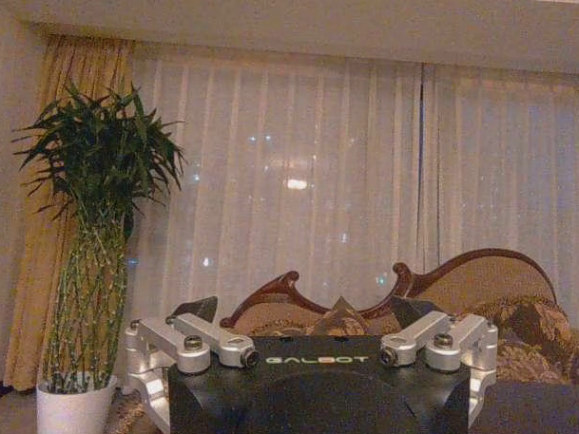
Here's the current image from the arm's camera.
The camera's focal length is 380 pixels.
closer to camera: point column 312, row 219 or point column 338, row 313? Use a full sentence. Comparing how far point column 312, row 219 and point column 338, row 313 are from the camera, the nearer is point column 338, row 313.
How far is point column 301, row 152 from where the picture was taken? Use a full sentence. Point column 301, row 152 is at a depth of 2.64 m.
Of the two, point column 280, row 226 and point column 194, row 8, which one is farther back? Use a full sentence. Between point column 194, row 8 and point column 280, row 226, the one that lies farther from the camera is point column 280, row 226.
